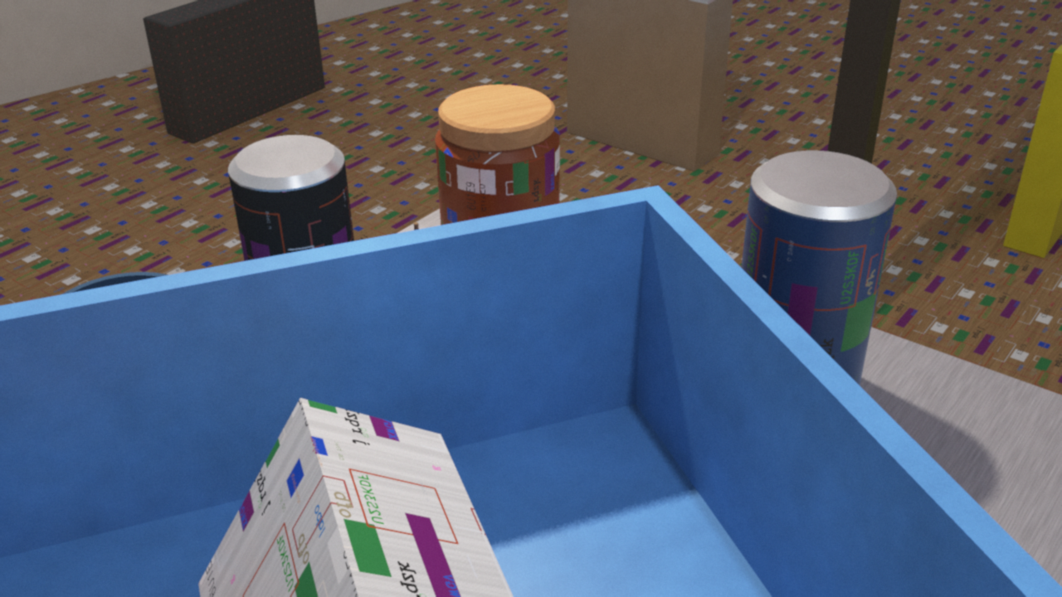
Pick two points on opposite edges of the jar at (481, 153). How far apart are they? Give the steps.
Real span ≈ 7.3 cm
Endpoints: (437, 157), (559, 148)
Span in pixels = √((559 − 437)² + (157 − 148)²) = 122 px
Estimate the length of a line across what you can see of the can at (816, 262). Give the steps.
Real span ≈ 6.3 cm
Endpoints: (743, 248), (880, 275)
Span in pixels = √((880 − 743)² + (275 − 248)²) = 140 px
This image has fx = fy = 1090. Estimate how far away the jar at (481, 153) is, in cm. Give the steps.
Depth = focal length × real span / span in pixels = 1090 × 7.3 / 122 = 65.2 cm
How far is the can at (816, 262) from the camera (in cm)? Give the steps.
Depth = focal length × real span / span in pixels = 1090 × 6.3 / 140 = 49.0 cm
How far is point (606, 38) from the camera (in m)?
2.756
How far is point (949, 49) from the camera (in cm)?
348.3
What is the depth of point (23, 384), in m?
0.431
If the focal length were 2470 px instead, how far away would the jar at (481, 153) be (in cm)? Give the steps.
Depth = focal length × real span / span in pixels = 2470 × 7.3 / 122 = 147.8 cm
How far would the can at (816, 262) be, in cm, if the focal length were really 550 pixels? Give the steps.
Depth = focal length × real span / span in pixels = 550 × 6.3 / 140 = 24.8 cm
